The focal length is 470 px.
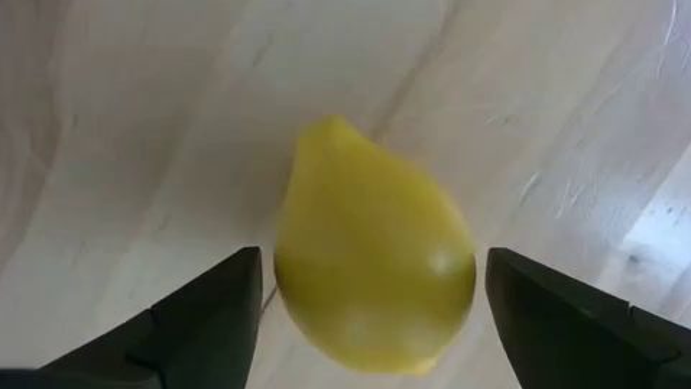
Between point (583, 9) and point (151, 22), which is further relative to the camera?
point (583, 9)

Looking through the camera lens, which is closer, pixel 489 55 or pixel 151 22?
pixel 151 22

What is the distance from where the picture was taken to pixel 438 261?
3.88 inches

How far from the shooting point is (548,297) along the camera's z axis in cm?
8.1

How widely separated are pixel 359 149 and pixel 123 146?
0.057 m

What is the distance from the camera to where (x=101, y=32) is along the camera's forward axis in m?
0.104

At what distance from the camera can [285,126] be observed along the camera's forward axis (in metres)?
0.120

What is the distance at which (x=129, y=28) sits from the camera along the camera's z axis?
0.344 ft

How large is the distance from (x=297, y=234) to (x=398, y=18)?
0.060 meters

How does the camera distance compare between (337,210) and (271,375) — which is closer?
(337,210)

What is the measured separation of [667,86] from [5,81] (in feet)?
0.582

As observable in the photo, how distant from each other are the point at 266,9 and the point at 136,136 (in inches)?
1.71

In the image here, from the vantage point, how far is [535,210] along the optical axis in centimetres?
14.4

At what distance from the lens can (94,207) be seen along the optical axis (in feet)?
0.378

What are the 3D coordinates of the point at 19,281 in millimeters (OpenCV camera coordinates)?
(-82, 22, 117)

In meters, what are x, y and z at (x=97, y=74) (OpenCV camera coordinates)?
(-0.057, -0.028, 0.106)

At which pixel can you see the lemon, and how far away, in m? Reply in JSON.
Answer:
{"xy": [372, 250], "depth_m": 0.096}

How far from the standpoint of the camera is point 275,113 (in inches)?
4.65
